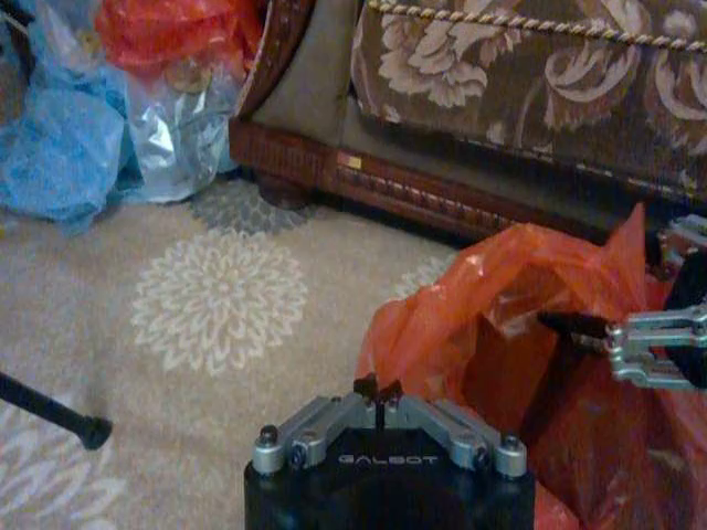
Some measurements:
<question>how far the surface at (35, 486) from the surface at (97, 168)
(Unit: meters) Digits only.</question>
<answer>0.511</answer>
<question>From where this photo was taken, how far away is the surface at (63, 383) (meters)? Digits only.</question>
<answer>0.536</answer>
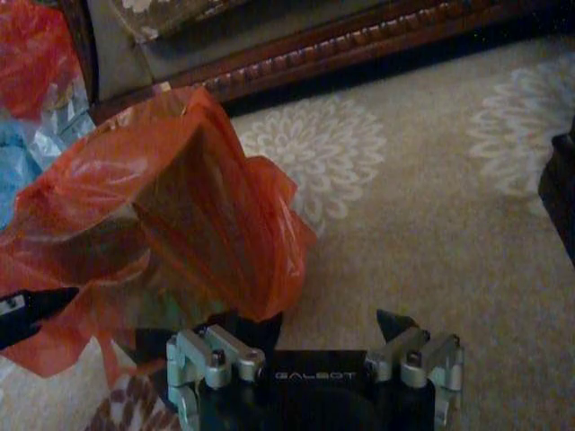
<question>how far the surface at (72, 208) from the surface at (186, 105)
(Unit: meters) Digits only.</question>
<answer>0.156</answer>
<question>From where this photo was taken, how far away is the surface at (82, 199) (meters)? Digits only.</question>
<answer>0.287</answer>
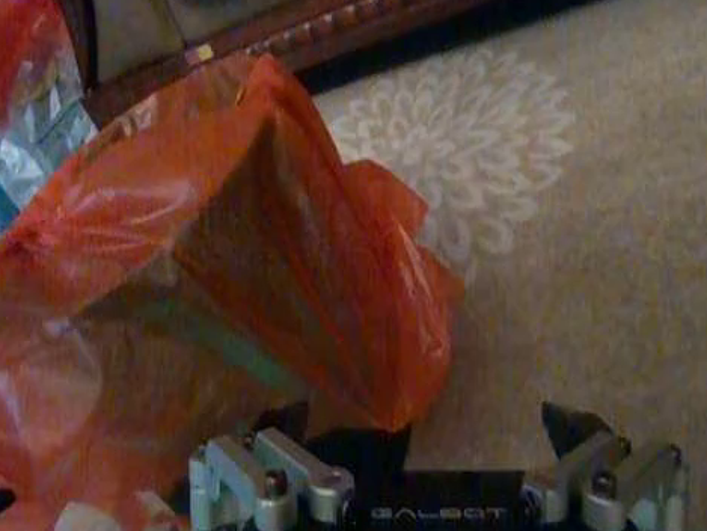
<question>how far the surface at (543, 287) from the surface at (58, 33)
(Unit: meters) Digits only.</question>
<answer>1.037</answer>
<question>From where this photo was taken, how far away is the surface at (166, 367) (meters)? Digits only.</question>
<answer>0.296</answer>
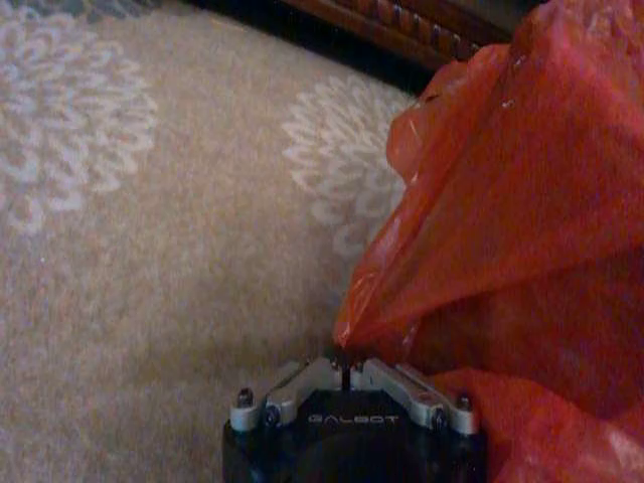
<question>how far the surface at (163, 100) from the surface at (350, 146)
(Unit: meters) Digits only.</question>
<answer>0.281</answer>
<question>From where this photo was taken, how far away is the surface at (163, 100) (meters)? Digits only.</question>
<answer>0.444</answer>
